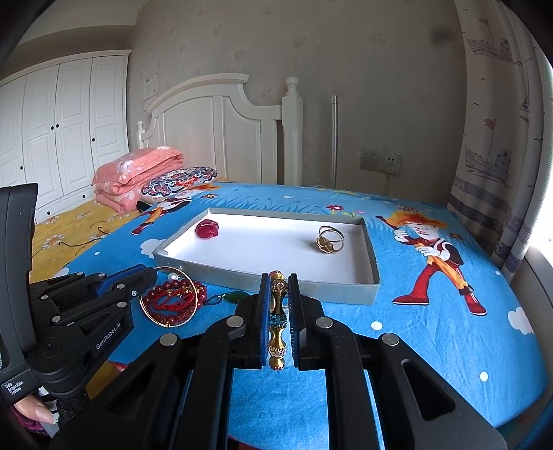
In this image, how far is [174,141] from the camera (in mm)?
1269

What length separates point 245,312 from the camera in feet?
0.275

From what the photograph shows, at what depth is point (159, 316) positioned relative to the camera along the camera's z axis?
196 mm

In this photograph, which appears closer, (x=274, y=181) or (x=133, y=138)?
(x=274, y=181)

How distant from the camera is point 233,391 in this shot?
13.4cm

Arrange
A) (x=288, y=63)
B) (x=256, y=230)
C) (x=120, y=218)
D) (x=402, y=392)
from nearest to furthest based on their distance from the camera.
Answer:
(x=402, y=392), (x=256, y=230), (x=288, y=63), (x=120, y=218)

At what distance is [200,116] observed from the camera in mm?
1074

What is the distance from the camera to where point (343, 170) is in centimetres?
86.8

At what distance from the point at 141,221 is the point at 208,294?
33.5 cm

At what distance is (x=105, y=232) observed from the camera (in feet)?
2.420

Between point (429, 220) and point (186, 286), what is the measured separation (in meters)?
0.509

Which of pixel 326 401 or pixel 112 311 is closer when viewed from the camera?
pixel 112 311

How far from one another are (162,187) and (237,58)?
0.796m

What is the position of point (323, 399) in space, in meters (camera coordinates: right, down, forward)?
(0.036, 0.135, 0.126)

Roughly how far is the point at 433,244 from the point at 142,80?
7.618ft

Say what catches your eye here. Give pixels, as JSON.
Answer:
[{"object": "gold jewelled segmented bangle", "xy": [278, 322]}]

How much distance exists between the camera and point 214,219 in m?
0.393

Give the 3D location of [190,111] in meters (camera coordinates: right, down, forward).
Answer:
(-0.542, -0.723, 1.100)
